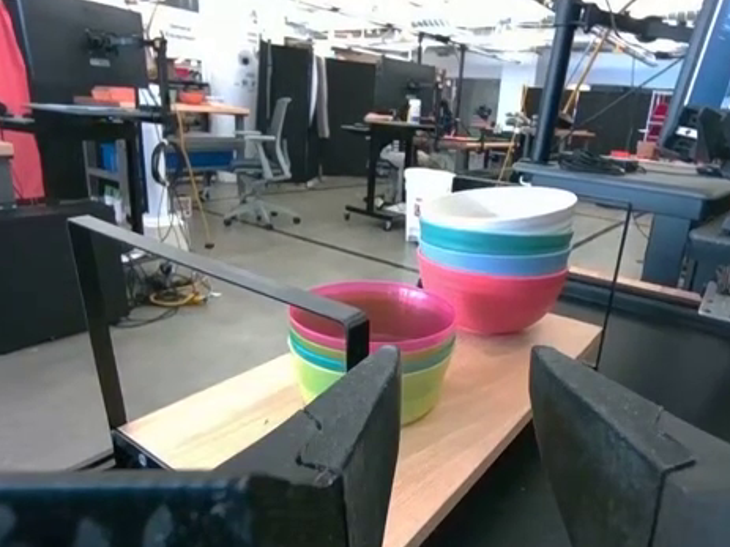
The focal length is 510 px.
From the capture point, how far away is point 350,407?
75 mm

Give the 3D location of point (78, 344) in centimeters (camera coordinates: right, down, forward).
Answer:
(-117.4, 29.3, 223.0)

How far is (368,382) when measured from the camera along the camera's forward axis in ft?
0.280

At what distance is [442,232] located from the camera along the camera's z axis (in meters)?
0.440

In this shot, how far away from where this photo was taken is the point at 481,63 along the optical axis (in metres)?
4.783

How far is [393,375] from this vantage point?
0.293ft

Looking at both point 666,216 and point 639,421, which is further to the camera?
point 666,216

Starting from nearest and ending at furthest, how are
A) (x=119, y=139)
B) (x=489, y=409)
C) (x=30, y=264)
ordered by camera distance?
1. (x=489, y=409)
2. (x=30, y=264)
3. (x=119, y=139)

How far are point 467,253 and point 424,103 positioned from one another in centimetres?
416.0

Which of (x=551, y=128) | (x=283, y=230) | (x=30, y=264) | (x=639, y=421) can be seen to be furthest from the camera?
(x=283, y=230)

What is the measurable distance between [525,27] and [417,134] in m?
1.577

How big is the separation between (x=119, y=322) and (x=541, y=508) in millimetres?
2460

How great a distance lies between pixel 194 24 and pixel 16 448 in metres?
4.139

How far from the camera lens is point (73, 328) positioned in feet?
7.667

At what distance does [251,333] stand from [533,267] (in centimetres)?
206.3

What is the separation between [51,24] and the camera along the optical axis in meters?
2.566

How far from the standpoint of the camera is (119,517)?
0.037m

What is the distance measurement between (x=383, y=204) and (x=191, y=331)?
2.607 meters

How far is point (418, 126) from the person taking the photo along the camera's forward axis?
4090 millimetres

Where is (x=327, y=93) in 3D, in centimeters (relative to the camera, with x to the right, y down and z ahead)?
(-35.7, -176.6, 509.3)

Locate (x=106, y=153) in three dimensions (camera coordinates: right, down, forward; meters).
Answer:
(-1.497, -0.700, 3.149)

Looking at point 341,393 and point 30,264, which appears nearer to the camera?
point 341,393

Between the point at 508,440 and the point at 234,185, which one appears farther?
the point at 234,185
